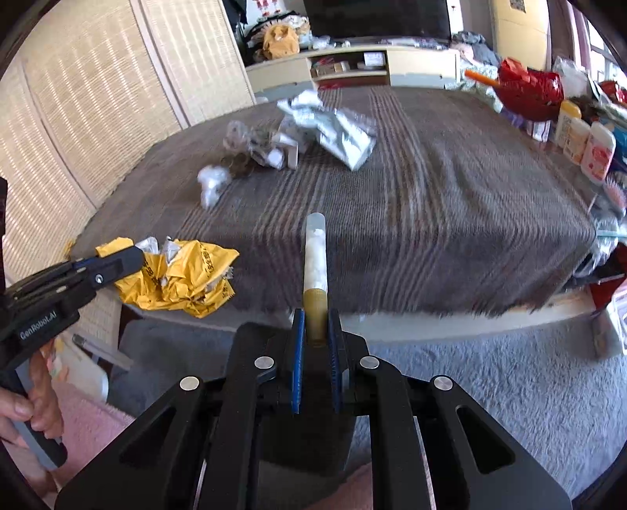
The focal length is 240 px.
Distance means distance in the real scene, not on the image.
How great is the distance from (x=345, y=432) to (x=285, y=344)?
0.752ft

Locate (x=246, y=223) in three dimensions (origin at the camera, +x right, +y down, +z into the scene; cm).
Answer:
(-6.9, -3.5, 24.0)

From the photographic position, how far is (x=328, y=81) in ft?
4.464

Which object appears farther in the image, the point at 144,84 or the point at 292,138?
the point at 144,84

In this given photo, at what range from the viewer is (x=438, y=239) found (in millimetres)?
191

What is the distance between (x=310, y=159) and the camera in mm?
295

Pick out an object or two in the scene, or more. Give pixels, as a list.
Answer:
- clear tube (314, 251)

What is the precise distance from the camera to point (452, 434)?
0.134ft

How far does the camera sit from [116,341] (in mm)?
561

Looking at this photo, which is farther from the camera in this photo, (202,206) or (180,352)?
(180,352)

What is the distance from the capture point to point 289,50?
1136 millimetres

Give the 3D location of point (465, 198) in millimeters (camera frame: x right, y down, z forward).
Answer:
(151, -59, 199)

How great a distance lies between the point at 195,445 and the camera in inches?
1.77

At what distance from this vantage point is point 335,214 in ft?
0.726

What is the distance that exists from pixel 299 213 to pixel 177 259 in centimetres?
12.7

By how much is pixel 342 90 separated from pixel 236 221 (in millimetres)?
500

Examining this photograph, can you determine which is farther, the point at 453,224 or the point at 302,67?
the point at 302,67

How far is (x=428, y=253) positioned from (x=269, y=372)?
18.5cm
